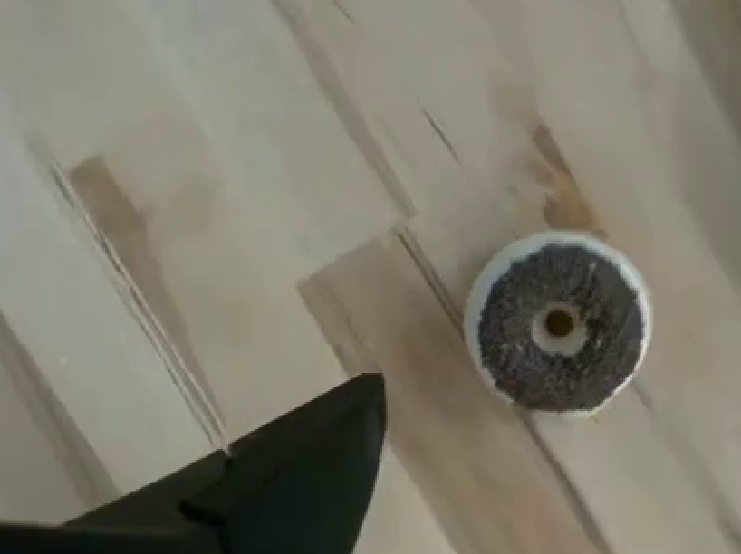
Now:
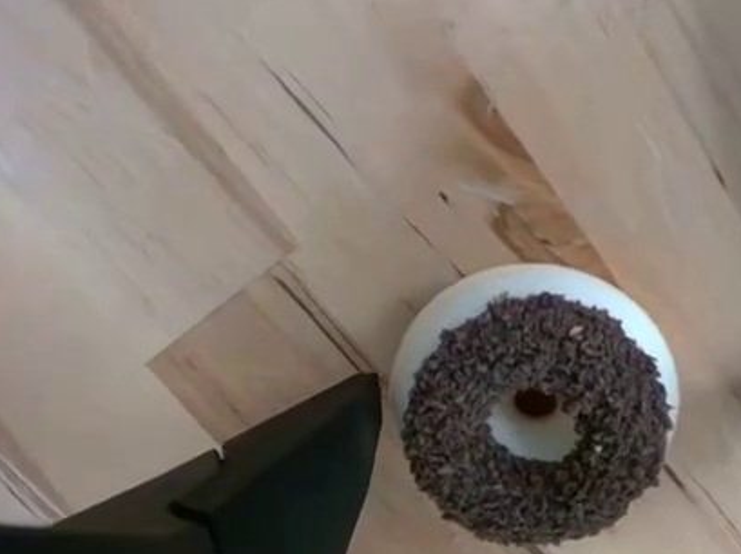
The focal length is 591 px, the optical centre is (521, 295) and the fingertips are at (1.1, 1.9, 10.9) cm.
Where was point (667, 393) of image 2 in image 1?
[642, 315]
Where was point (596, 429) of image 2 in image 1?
[599, 329]
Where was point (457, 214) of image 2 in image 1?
[521, 200]
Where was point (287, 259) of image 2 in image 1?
[407, 221]
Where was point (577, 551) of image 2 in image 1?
[572, 450]
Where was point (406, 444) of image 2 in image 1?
[481, 331]
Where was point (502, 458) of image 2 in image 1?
[537, 348]
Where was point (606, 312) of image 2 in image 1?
[608, 257]
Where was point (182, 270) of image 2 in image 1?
[336, 224]
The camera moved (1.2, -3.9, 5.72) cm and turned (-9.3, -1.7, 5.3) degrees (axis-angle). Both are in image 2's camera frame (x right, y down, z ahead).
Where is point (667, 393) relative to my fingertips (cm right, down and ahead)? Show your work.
Same point in image 1: (642, 315)
Lens distortion: small
With the camera's turn undone = (642, 315) rotated by (9.3, 1.7, -5.3) degrees = (658, 206)
Disparity in y = 206 - 393 = -187 px
Pixels from centre = 206 - 295 = -89 px
Depth = (focal length × move down - pixels from centre × move ahead) / disparity = (591 × (-3.9) - (-89) × 5.72) / (-187) = (-2304.9 - (-509.08)) / (-187) = -1795.82 / (-187) = 9.6 cm
Right of the camera = (x - centre x) × depth / focal length = (667 - 521) × 9.6 / 591 = 2.4 cm
Down from the camera = (y - centre y) × depth / focal length = (393 - 295) × 9.6 / 591 = 1.6 cm
Offset = (right, down, depth) - fingertips = (2.4, 1.6, 9.6) - (1.1, 1.9, 10.9) = (1.3, -0.3, -1.3) cm
Between the fingers? yes
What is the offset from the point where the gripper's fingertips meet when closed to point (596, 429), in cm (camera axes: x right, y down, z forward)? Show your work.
Same point in image 1: (599, 329)
Lens distortion: small
With the camera's turn undone = (599, 329) rotated by (9.3, 1.7, -5.3) degrees = (616, 225)
Disparity in y = 225 - 429 = -204 px
Pixels from centre = 225 - 295 = -70 px
Depth = (focal length × move down - pixels from centre × move ahead) / disparity = (591 × (-3.9) - (-70) × 5.72) / (-204) = (-2304.9 - (-400.4)) / (-204) = -1904.5 / (-204) = 9.3 cm
Right of the camera = (x - centre x) × depth / focal length = (596 - 521) × 9.3 / 591 = 1.2 cm
Down from the camera = (y - centre y) × depth / focal length = (429 - 295) × 9.3 / 591 = 2.1 cm
Offset = (right, down, depth) - fingertips = (1.2, 2.1, 9.3) - (1.1, 1.9, 10.9) = (0.1, 0.2, -1.6) cm
Between the fingers? yes
